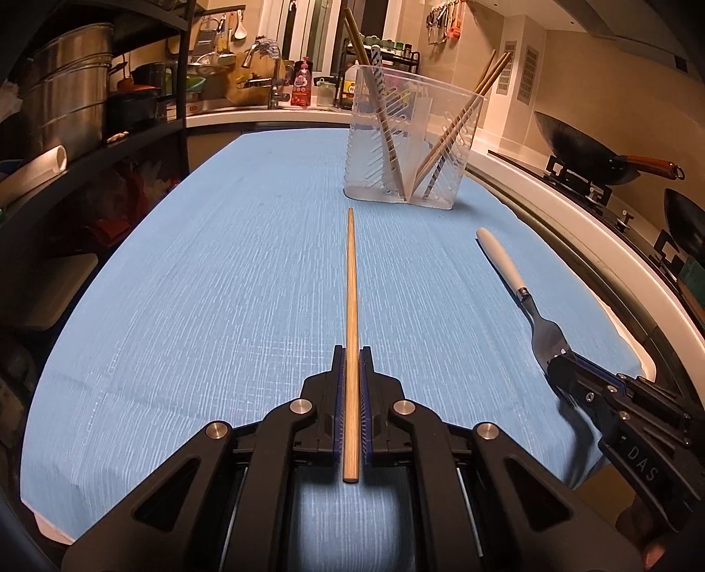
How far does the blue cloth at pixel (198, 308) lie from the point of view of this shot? 14.3 centimetres.
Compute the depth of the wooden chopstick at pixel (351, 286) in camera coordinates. 17.4 centimetres.
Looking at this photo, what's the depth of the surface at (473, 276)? 20.6 centimetres.
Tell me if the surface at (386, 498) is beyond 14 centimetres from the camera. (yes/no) No.
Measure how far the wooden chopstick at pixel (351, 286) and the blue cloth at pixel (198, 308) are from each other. 9.8 centimetres.
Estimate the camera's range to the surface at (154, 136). 50.3 centimetres.
